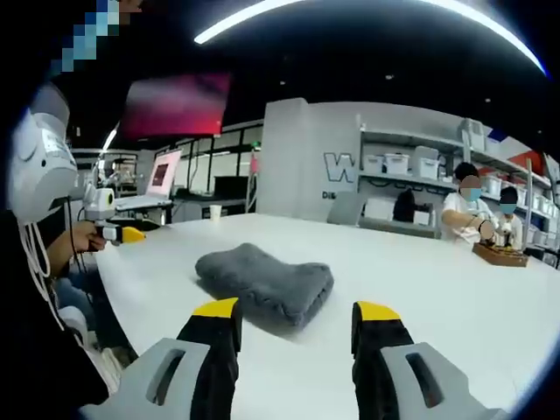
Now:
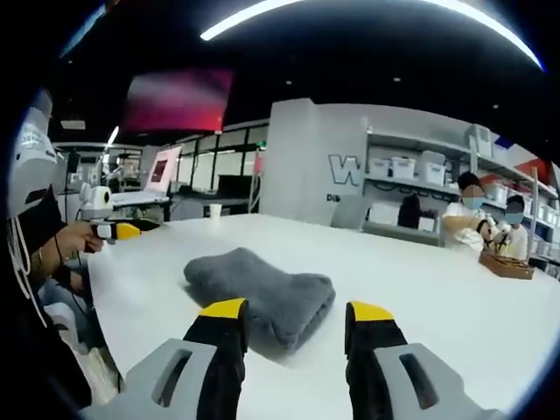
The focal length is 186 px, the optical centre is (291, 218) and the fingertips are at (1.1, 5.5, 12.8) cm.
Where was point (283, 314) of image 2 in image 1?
[289, 297]
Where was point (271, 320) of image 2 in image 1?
[280, 301]
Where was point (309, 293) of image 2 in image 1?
[311, 279]
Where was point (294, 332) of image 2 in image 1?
[300, 311]
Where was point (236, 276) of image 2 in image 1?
[245, 268]
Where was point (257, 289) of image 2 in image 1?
[265, 278]
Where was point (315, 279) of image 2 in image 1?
[316, 267]
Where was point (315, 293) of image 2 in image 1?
[316, 279]
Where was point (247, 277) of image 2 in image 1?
[254, 269]
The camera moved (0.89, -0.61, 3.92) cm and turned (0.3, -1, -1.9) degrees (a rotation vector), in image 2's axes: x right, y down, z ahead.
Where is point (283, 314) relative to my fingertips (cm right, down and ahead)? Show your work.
In image 1: (289, 297)
Lens distortion: too large to triangulate
Depth ≈ 21.2 cm
Right of the camera ≈ -1.0 cm
Down from the camera ≈ 12.1 cm
Offset = (right, down, depth) - fingertips = (-1.0, 12.1, 21.2) - (1.1, 5.5, 12.8) = (-2.1, 6.6, 8.4) cm
Is that point where the fingertips would close? no
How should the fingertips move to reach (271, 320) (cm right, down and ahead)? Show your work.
In image 1: (280, 301)
Lens distortion: too large to triangulate
Depth ≈ 19.7 cm
Right of the camera ≈ -2.3 cm
Down from the camera ≈ 12.2 cm
Offset = (right, down, depth) - fingertips = (-2.3, 12.2, 19.7) - (1.1, 5.5, 12.8) = (-3.4, 6.7, 6.9) cm
Is that point where the fingertips would close? no
